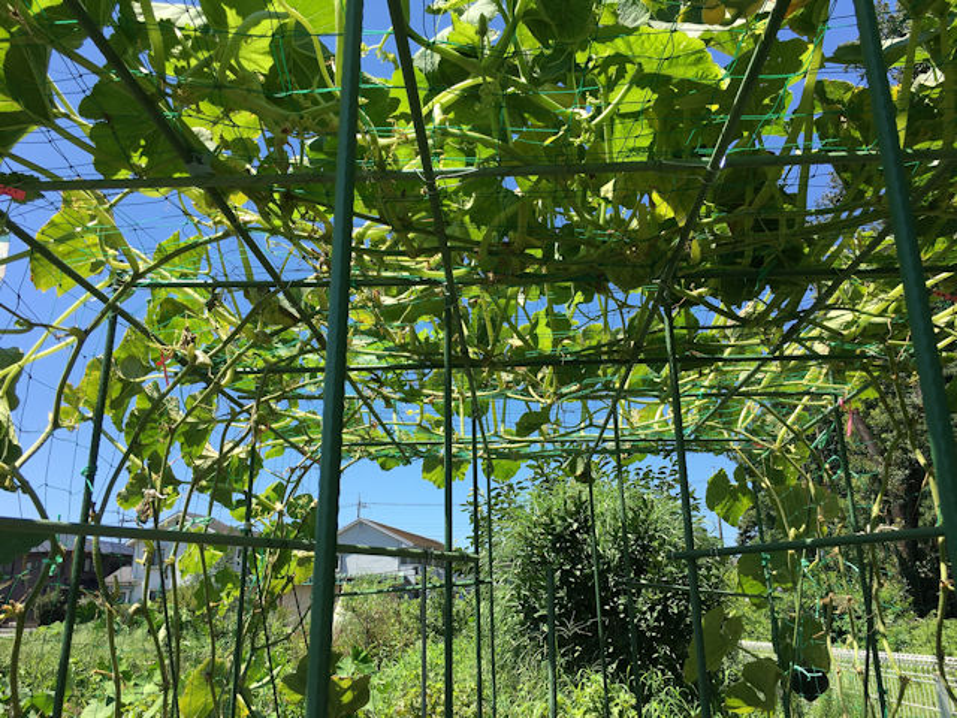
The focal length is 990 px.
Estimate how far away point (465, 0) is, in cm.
211.1
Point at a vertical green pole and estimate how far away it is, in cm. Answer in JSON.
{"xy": [627, 551], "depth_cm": 353.8}
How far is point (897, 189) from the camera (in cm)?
172.2
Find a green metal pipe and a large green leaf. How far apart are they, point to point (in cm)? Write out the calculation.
Green metal pipe: pixel (586, 361), depth ≈ 300.8 cm
Large green leaf: pixel (74, 241), depth ≈ 250.1 cm
Difference across the image ≈ 138.6 cm
Depth difference = 300.8 - 250.1 = 50.7 cm
Distance = √(difference across the image² + depth difference²) = √(138.6² + 50.7²) = 147.6 cm
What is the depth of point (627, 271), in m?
2.505
